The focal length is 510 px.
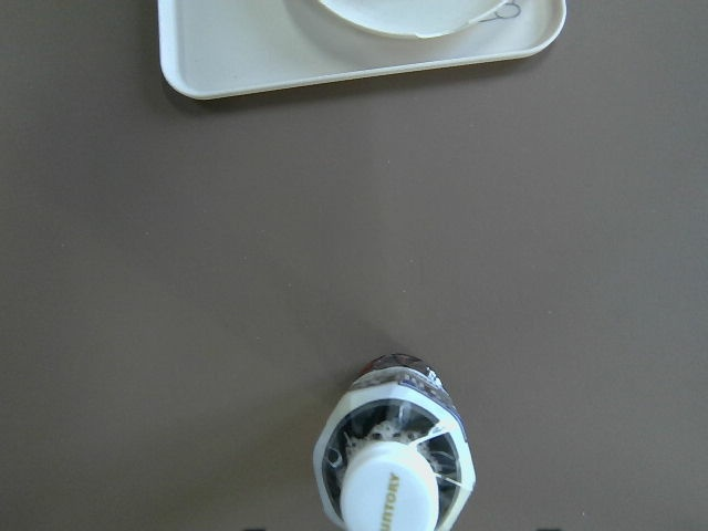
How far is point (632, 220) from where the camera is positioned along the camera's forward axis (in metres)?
0.36

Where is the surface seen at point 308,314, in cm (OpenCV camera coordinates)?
(-3.5, 3.7, 37.6)

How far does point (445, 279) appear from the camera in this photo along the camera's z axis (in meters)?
0.37

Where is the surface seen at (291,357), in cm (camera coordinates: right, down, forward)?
(-4.7, 6.9, 37.4)

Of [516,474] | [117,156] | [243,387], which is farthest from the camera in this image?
[117,156]

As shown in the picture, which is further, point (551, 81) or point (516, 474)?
point (551, 81)

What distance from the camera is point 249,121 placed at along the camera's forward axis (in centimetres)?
39.8

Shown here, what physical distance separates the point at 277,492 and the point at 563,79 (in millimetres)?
365

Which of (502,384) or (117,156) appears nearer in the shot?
(502,384)

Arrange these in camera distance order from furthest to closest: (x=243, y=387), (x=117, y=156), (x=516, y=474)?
(x=117, y=156) > (x=243, y=387) > (x=516, y=474)

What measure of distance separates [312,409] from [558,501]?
0.584 ft

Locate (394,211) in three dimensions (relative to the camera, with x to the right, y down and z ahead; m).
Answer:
(0.029, -0.039, 0.378)

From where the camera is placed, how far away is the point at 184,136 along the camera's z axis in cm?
40.2

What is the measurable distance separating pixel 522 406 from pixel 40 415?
357 millimetres

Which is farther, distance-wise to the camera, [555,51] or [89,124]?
[89,124]

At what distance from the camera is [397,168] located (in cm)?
38.2

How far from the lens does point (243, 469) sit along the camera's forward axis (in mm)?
368

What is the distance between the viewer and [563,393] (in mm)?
352

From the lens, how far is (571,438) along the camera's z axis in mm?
348

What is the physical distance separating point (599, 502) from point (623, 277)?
0.15m

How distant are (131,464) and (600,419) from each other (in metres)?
0.34

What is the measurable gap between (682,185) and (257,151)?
1.015ft

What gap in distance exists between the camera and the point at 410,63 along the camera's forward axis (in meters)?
0.39
